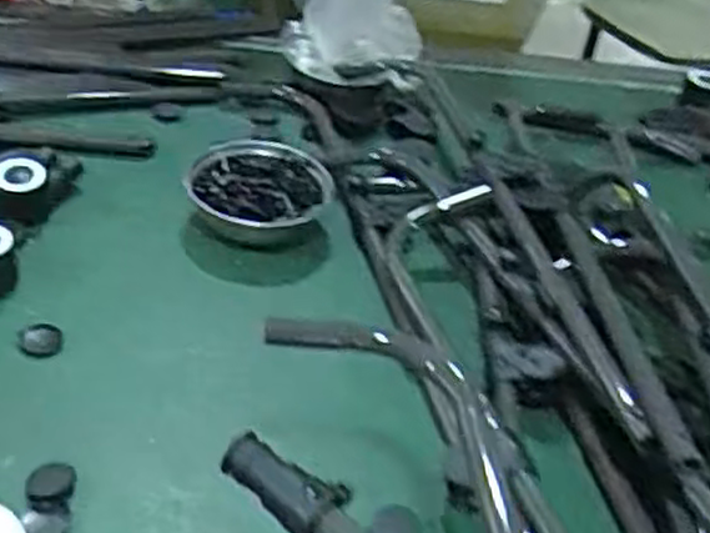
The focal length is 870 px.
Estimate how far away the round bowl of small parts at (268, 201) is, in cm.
90.8
